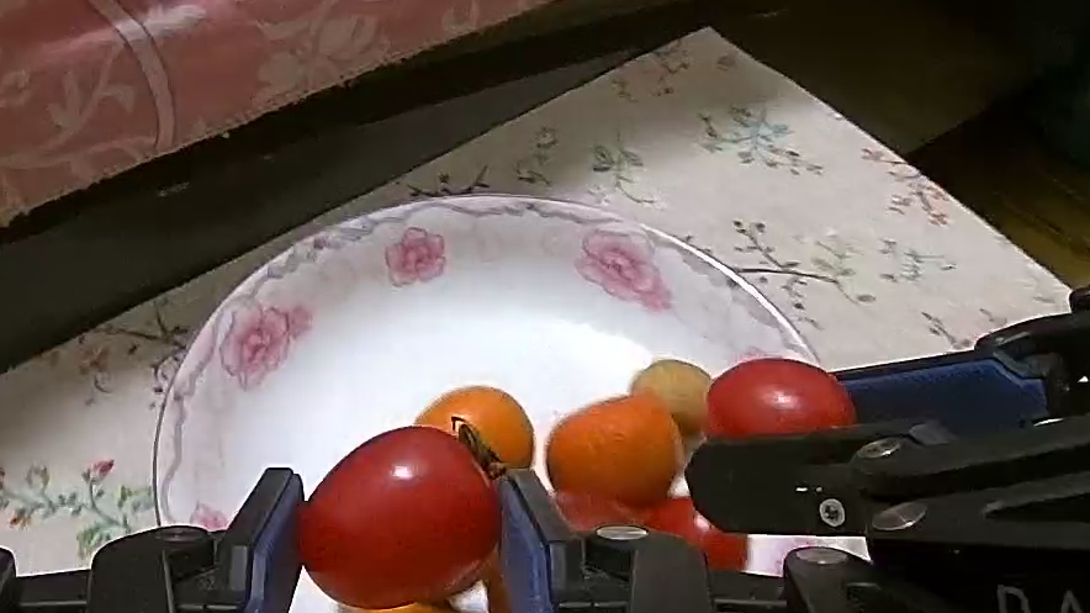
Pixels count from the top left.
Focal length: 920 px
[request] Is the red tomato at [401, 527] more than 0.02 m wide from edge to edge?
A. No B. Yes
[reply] B.
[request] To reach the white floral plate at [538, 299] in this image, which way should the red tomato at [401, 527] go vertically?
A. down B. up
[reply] B.
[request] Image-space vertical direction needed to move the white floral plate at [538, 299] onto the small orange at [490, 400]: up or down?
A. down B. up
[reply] A.
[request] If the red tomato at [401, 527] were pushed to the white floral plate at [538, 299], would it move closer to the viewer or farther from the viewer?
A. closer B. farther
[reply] B.
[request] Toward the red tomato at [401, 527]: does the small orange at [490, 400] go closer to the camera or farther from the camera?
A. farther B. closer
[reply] B.
